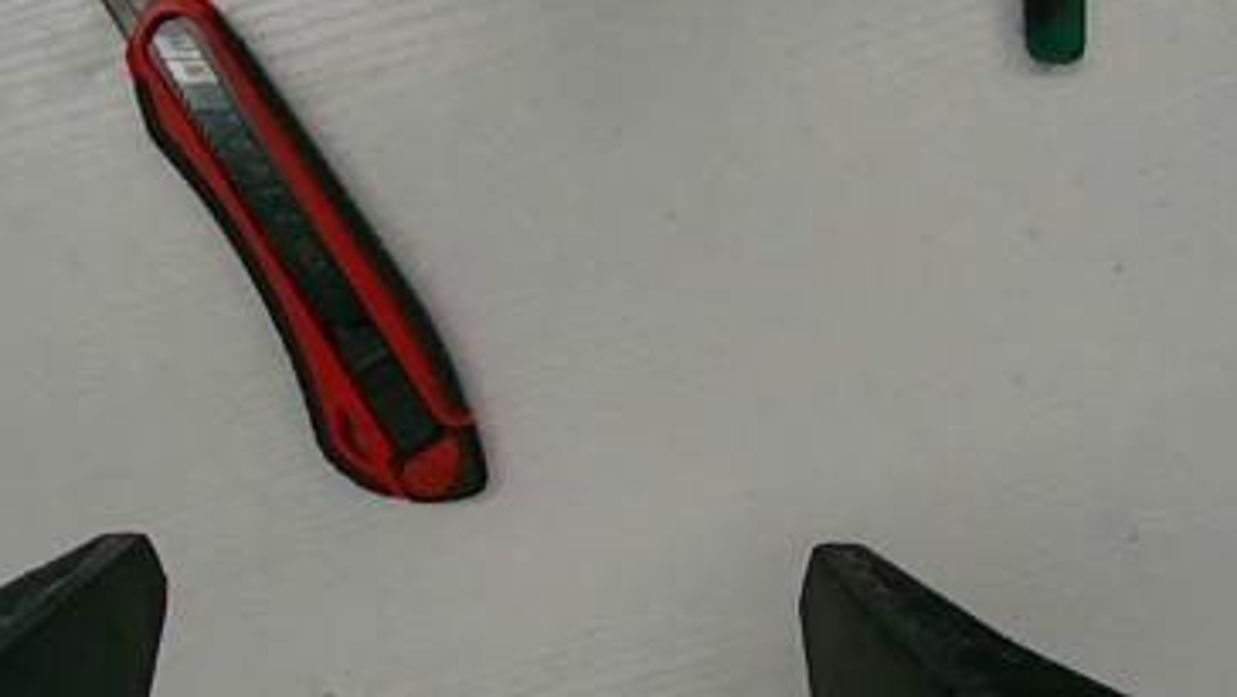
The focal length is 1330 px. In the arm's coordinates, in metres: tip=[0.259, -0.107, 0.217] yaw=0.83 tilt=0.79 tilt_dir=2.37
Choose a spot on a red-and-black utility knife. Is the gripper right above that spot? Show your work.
Red-and-black utility knife: at (287, 246)
Spot straight below the gripper: (487, 409)
Error right in the image ≈ -0.050 m
Error up in the image ≈ 0.043 m
Image right, in the arm's axes = (cos(yaw), sin(yaw)) = (cos(0.83), sin(0.83)) = (0.675, 0.738)
Image up, in the arm's axes = (-sin(yaw), cos(yaw)) = (-0.738, 0.675)
Move = error right · image right + error up · image up = -0.050 · (0.675, 0.738) + 0.043 · (-0.738, 0.675) = (-0.065, -0.008) m
Target = tip + move = (0.259, -0.107) + (-0.065, -0.008) = (0.194, -0.115) m
Length of the move = √((-0.065)² + (-0.008)²) = 0.065 m
Lined up (within 0.02 m)? 0.065 ≥ 0.02, so no
